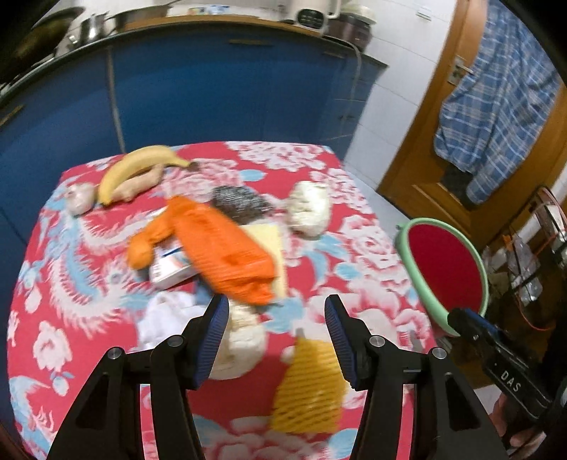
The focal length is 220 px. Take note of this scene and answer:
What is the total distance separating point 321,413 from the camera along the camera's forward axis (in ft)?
0.437

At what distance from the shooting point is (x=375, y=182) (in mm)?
1296

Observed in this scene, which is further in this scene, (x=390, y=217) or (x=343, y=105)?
(x=390, y=217)

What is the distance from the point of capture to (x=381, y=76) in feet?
2.839

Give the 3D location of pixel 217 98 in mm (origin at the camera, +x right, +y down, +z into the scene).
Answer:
(-169, -394, 488)

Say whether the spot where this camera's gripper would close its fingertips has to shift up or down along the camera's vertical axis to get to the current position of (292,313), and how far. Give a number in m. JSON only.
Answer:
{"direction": "down", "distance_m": 0.034}

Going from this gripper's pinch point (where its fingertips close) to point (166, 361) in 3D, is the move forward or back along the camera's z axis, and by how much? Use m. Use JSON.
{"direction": "back", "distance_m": 0.069}

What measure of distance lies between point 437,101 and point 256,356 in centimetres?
127.0

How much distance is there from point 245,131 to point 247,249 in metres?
0.622

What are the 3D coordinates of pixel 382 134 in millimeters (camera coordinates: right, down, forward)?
(620, -639, 1083)

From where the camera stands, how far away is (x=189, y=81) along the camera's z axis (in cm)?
39.6

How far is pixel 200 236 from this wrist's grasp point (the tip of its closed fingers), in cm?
7.2

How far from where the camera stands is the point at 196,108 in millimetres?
471

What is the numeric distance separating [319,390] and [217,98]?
652 millimetres

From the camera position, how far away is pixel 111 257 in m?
0.197

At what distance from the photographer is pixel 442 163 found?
0.876m

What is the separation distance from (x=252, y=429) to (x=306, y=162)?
384 millimetres

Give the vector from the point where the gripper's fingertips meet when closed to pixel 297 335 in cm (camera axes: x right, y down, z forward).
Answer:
(1.8, 5.2, 5.8)

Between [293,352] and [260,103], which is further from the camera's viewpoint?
[260,103]

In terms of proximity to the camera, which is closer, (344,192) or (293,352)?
(293,352)

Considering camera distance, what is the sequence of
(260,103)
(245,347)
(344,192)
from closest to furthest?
1. (245,347)
2. (344,192)
3. (260,103)

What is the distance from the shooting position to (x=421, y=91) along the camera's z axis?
75.8 cm

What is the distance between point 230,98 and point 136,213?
0.468 m

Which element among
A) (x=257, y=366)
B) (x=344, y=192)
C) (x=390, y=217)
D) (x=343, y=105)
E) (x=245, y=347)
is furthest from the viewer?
(x=390, y=217)

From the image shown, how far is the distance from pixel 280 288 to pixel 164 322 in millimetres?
105

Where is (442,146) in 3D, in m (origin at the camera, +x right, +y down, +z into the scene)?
(0.840, -0.490, 0.806)

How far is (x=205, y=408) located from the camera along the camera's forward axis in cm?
13.4
